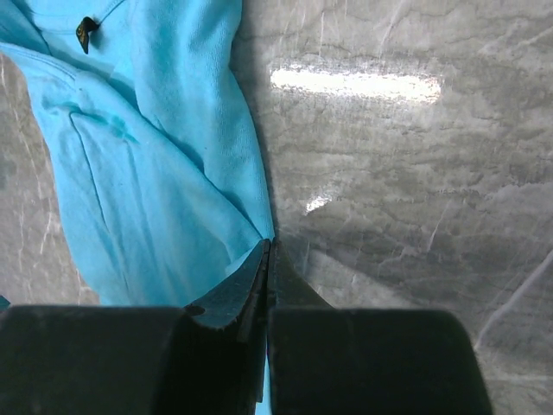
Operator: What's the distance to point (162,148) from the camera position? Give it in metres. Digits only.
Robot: 0.175
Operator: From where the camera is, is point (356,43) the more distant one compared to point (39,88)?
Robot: No.
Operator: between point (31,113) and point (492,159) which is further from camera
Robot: point (31,113)
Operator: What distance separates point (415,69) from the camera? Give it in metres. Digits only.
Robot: 0.111
